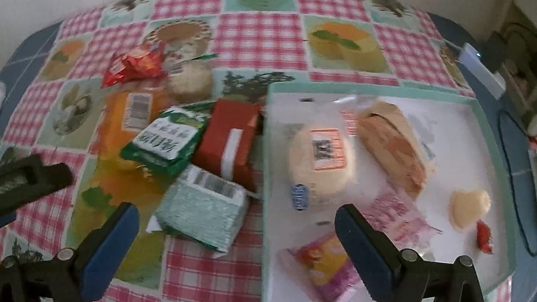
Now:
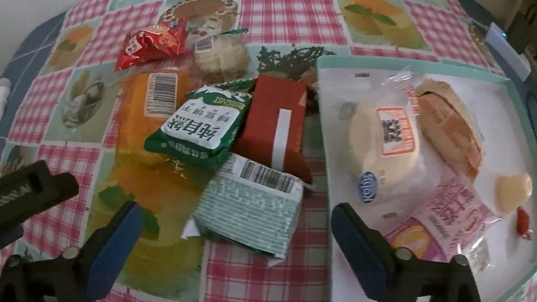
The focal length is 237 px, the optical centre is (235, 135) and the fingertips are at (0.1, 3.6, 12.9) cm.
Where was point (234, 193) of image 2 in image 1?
[188, 196]
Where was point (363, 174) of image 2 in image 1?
[295, 185]
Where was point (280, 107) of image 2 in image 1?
[232, 127]
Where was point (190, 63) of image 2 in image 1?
[165, 84]
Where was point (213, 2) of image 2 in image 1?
[192, 27]
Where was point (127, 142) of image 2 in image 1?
[108, 150]
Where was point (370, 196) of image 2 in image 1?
[302, 205]
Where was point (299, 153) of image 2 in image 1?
[245, 166]
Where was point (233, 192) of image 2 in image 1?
[187, 195]
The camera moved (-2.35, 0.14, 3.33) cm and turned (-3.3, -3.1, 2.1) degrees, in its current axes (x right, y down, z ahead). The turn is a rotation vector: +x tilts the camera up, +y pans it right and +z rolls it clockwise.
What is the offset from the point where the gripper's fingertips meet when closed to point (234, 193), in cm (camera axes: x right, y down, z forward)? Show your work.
Same point in image 1: (188, 196)
Lens distortion: too large to triangulate
Estimated depth ~ 13.7 cm
Right of the camera = (x - centre x) * depth / focal length = (234 - 235) * 13.7 / 237 = -0.1 cm
Down from the camera = (y - centre y) * depth / focal length = (193 - 135) * 13.7 / 237 = 3.4 cm
Offset = (right, down, depth) - fingertips = (-0.1, 3.4, 13.7) - (0.1, 3.6, 12.9) = (-0.2, -0.2, 0.8) cm
Is that point where the fingertips would close? maybe
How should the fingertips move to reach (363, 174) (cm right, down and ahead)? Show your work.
Same point in image 1: (295, 185)
Lens distortion: too large to triangulate
Estimated depth ~ 12.2 cm
Right of the camera ~ 7.4 cm
Down from the camera ~ 2.2 cm
Offset = (right, down, depth) - fingertips = (7.4, 2.2, 12.2) - (0.1, 3.6, 12.9) = (7.3, -1.4, -0.7) cm
Is that point where the fingertips would close? no
